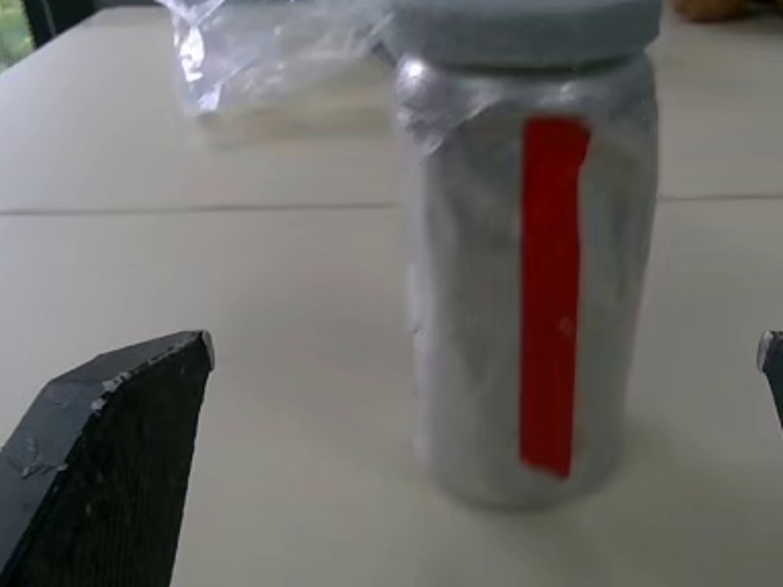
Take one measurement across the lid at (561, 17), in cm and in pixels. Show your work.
Actual size ≈ 4.2 cm
Edges: (393, 17), (659, 17)
Apparent size = 659 - 393 = 266 px
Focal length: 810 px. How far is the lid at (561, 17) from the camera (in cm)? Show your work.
Depth = focal length · actual size / apparent size = 810 · 4.2 / 266 = 12.8 cm
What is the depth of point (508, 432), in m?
0.159
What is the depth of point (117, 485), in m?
0.072
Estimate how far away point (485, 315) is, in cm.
14.7
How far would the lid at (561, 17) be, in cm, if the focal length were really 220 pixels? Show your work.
Depth = focal length · actual size / apparent size = 220 · 4.2 / 266 = 3.5 cm
